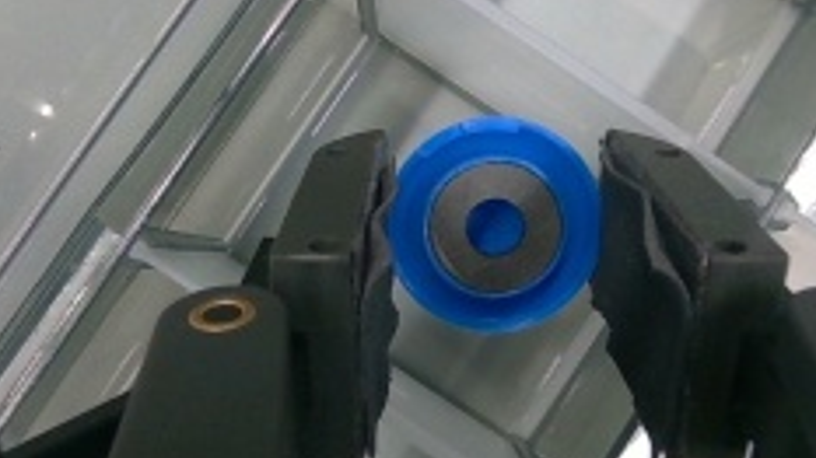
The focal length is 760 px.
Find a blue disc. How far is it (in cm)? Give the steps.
Position in the image: (492, 222)
Opposite edges: (493, 117), (493, 330)
Size in the image = 330 − 117 = 213 px
Physical size ≈ 2.8 cm
Distance from the camera = focal length × physical size ÷ size in the image = 760 × 2.8 ÷ 213 = 10.0 cm
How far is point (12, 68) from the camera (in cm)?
12.6
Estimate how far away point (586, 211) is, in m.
0.10
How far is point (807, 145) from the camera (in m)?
0.10
